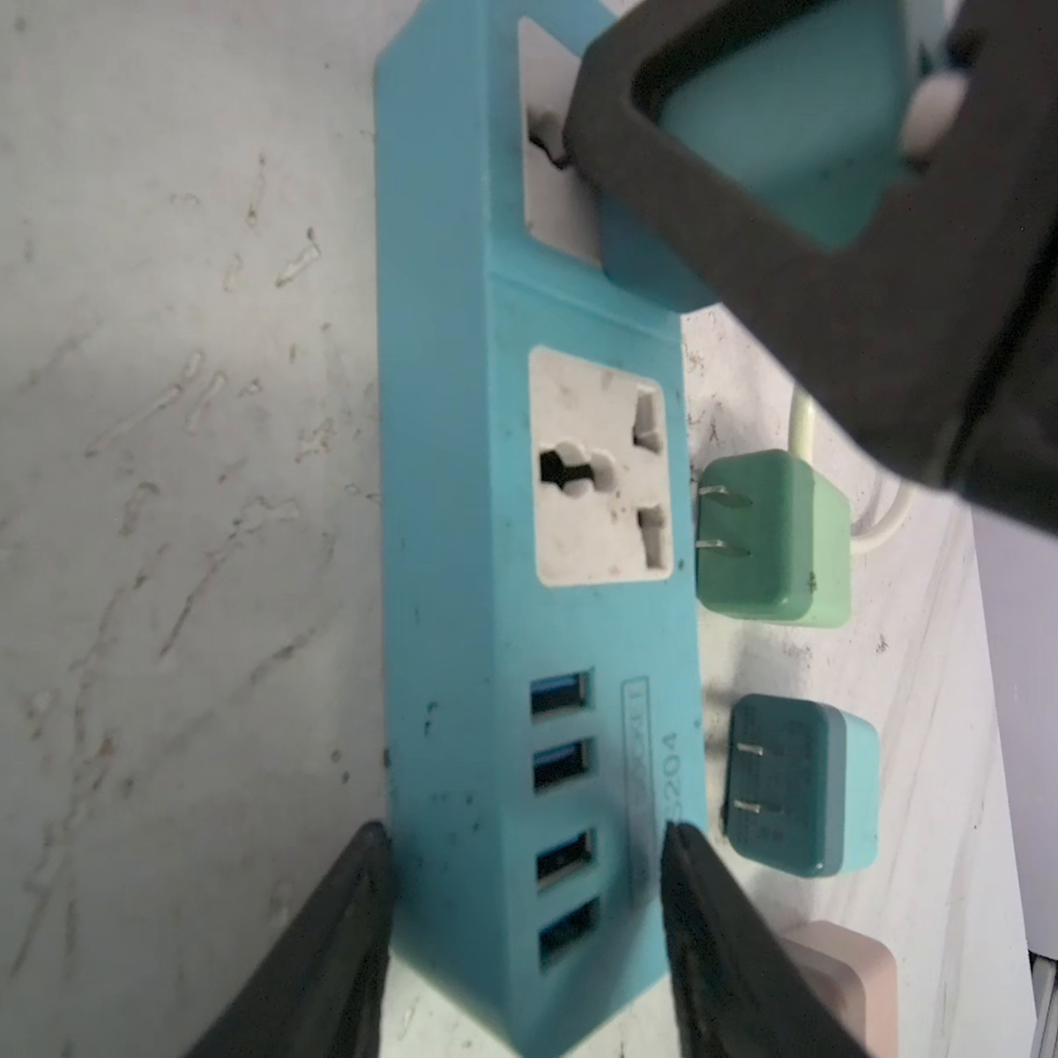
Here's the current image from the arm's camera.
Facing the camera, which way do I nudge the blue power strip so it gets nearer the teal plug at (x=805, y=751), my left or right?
Left.
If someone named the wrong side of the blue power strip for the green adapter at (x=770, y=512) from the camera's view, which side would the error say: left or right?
Left.
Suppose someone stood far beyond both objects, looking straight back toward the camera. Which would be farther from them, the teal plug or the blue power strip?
The blue power strip.
